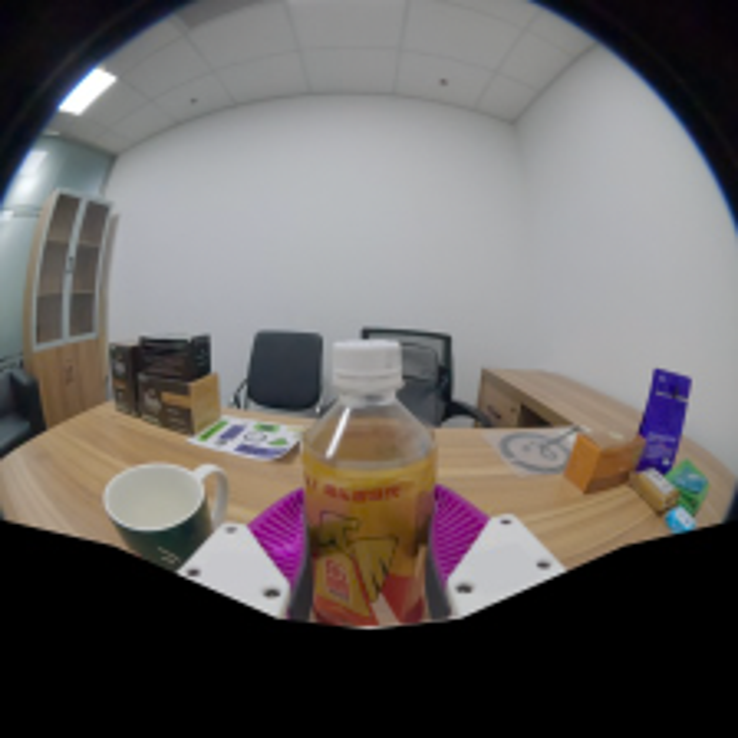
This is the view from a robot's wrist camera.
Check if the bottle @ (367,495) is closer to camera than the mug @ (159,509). yep
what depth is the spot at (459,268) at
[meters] The range from the camera to the spot at (459,268) is 1.668 m.
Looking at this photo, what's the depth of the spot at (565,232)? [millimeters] The spot at (565,232) is at a depth of 1232 mm.
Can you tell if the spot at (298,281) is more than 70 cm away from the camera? yep
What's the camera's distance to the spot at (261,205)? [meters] Seen from the camera, the spot at (261,205) lies at a depth of 1.547 m.
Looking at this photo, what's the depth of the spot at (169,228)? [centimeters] The spot at (169,228) has a depth from the camera of 152.0 cm.
